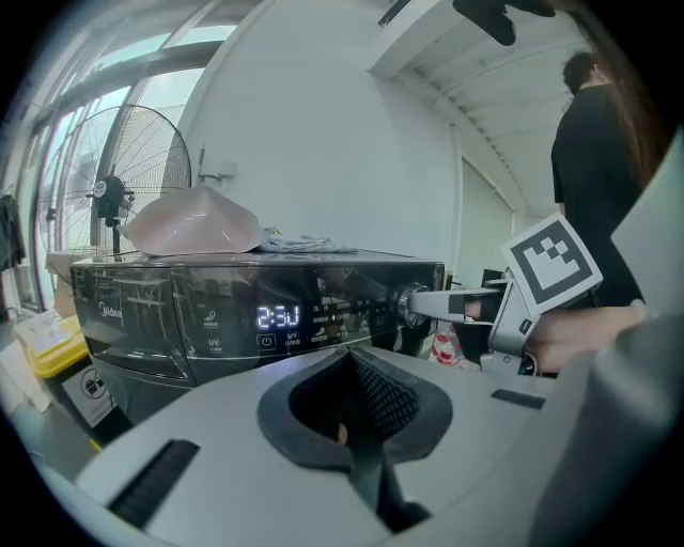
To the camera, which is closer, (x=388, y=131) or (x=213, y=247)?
(x=213, y=247)

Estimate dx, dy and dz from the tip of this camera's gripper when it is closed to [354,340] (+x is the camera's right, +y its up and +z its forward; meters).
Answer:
(0.004, -0.030, 0.074)

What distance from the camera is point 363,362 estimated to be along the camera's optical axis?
0.286 ft

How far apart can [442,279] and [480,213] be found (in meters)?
2.62

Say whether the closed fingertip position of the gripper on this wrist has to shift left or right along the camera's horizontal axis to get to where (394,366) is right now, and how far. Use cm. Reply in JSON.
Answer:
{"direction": "right", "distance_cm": 1.9}

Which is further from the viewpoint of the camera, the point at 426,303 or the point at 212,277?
the point at 426,303

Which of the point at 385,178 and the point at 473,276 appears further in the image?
the point at 473,276

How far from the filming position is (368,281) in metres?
0.18

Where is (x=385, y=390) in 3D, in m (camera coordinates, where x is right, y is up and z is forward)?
(0.021, -0.061, 0.071)

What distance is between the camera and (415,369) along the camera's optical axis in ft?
0.24

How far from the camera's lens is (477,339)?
12.4 centimetres

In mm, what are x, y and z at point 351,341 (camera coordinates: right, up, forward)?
(8, -83, 182)

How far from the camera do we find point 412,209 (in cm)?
119.8

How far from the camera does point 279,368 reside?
0.250ft

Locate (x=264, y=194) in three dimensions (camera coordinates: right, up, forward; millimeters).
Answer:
(-414, 394, 742)

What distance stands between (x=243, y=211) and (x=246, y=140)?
812 millimetres

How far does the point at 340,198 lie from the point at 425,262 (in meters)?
0.82

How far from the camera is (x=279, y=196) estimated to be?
30.55 inches

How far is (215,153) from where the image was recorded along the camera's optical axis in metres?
0.58

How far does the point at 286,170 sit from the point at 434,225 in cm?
129.8

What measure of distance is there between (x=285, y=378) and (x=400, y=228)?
1252mm

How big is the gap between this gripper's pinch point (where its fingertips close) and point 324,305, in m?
0.06

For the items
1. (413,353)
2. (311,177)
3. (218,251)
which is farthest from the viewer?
(311,177)

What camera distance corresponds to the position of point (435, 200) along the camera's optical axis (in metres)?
1.32

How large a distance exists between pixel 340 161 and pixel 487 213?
268.1cm

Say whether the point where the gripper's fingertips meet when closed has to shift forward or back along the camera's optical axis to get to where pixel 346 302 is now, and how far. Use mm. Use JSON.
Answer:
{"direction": "forward", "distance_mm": 64}

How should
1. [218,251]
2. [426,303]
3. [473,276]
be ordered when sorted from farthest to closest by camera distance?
[473,276], [218,251], [426,303]
